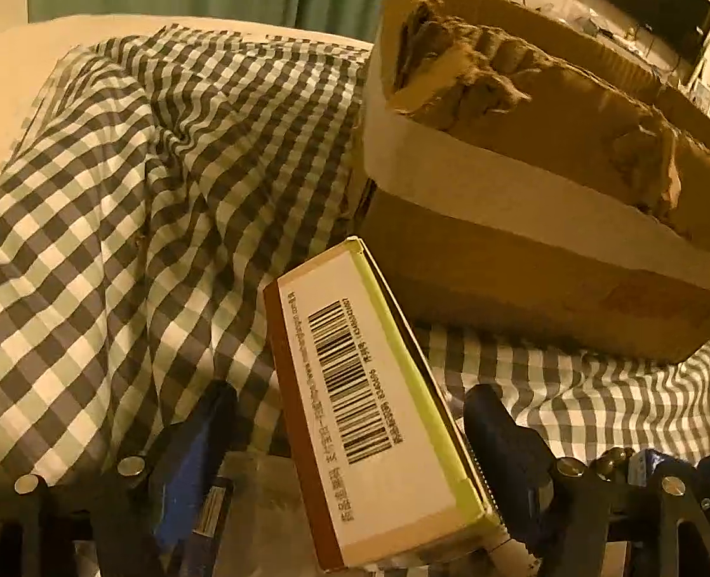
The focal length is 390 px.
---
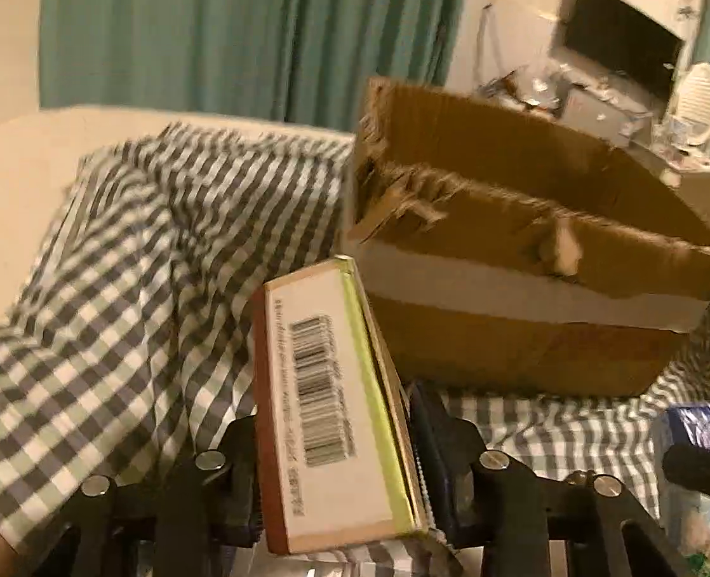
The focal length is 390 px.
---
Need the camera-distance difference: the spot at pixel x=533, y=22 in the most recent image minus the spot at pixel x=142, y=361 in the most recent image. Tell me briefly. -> The gap is 53.8 inches.
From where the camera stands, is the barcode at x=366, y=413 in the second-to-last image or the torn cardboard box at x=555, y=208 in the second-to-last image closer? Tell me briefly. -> The barcode sits closer.
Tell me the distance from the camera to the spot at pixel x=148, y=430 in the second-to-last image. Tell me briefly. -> About 4.9 inches from the camera.
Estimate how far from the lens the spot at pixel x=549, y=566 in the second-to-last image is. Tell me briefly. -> It's about 1.9 inches away.
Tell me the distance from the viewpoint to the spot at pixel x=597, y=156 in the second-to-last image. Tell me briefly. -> Roughly 3.7 inches from the viewpoint.
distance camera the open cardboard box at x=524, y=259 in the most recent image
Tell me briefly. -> Its depth is about 6.3 inches.
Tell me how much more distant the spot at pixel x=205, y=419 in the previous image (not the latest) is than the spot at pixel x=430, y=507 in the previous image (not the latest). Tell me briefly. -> That's about 1.0 inches.
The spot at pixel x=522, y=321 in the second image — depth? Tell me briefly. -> 7.3 inches, roughly.
